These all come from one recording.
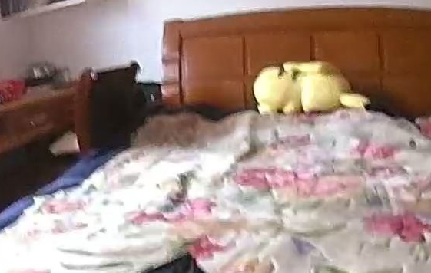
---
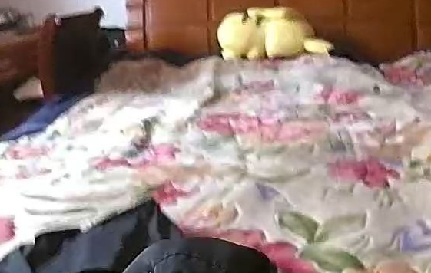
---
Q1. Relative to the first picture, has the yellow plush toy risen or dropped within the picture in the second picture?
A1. risen

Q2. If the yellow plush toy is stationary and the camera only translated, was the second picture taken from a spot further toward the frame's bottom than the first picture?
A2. yes

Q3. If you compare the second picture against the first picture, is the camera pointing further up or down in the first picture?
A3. up

